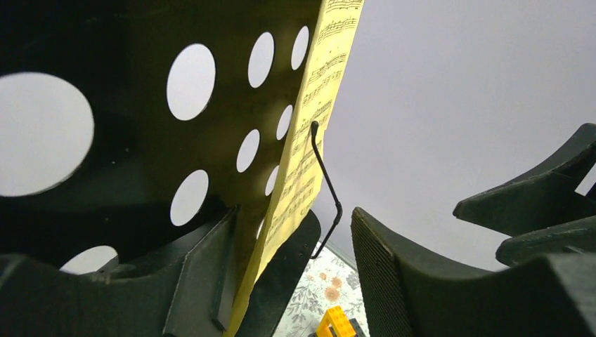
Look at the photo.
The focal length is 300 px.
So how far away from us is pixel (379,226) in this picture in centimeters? 11.0 cm
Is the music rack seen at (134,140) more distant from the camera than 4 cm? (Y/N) Y
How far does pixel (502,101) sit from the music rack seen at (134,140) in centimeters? 66.6 cm
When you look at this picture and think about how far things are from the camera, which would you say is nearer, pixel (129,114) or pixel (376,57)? Pixel (129,114)
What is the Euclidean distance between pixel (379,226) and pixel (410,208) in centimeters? 70.3 cm
